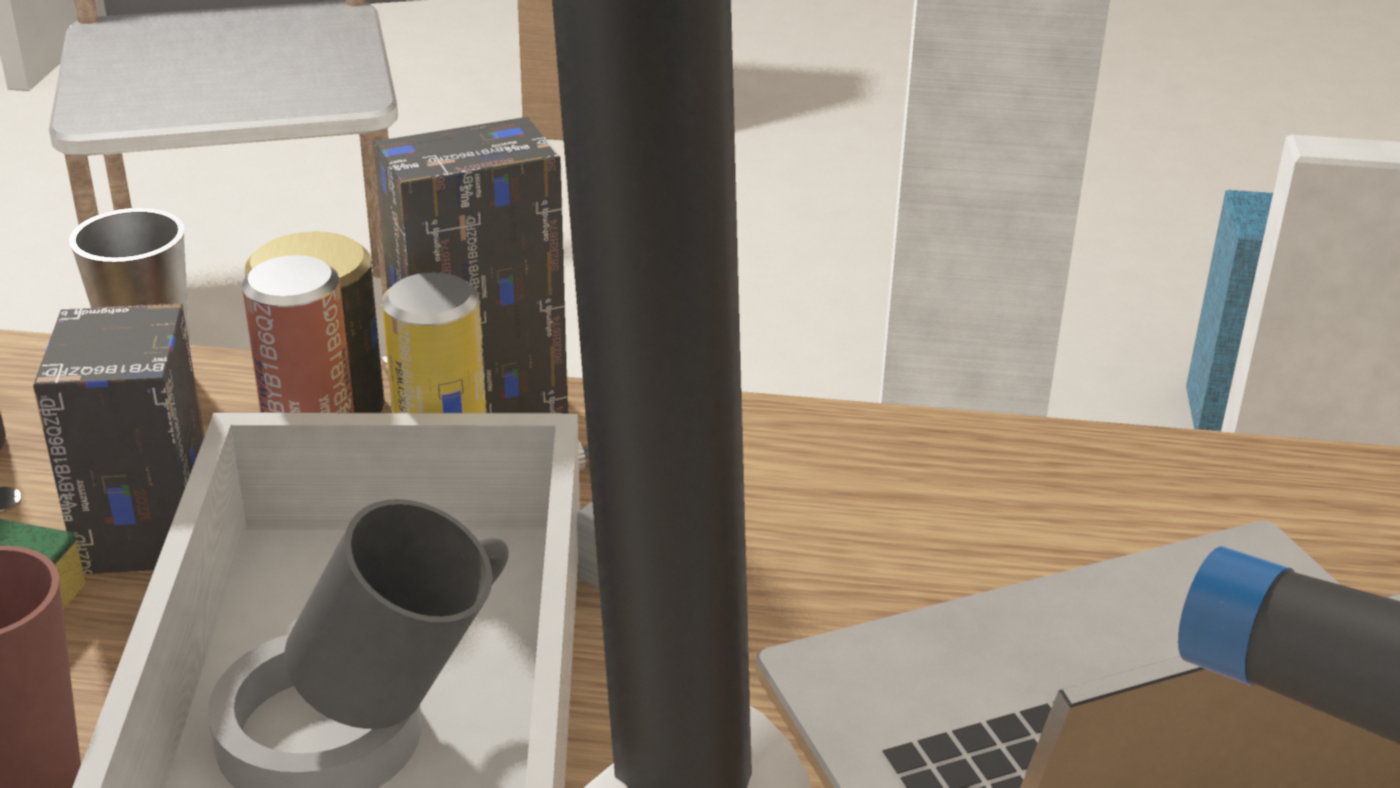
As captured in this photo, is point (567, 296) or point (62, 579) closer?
point (62, 579)

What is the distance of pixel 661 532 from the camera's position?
0.53m

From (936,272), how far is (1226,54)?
78.46 inches

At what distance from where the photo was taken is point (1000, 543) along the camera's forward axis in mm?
1002

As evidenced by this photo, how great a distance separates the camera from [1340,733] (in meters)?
0.70

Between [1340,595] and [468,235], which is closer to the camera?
[1340,595]

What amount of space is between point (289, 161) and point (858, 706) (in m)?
2.53

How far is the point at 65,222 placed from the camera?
2.98 m

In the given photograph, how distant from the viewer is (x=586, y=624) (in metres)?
0.94

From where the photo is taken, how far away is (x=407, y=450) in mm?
969

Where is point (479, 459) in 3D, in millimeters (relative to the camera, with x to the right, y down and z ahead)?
(-122, 36, 973)

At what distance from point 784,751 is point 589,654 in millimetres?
309

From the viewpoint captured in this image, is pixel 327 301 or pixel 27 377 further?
pixel 27 377

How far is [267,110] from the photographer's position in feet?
7.47

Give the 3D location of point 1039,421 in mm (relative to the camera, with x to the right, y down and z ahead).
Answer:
(214, 17, 1107)

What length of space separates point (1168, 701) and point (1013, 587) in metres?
0.33

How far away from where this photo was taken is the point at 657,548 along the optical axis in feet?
1.76
